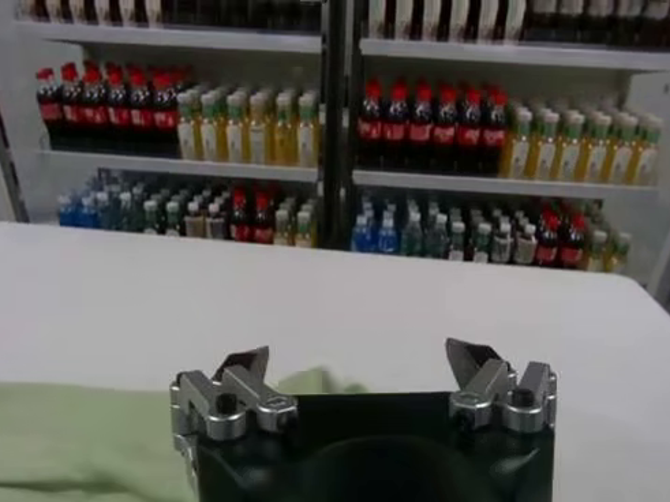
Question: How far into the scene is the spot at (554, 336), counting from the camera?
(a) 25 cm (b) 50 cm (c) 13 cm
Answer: (b)

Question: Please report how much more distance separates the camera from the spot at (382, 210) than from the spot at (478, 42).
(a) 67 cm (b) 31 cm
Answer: (b)

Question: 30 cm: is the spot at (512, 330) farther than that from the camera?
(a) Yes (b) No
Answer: (a)

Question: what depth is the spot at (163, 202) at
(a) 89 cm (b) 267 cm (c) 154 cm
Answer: (c)

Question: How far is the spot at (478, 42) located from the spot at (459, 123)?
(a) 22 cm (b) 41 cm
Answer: (a)

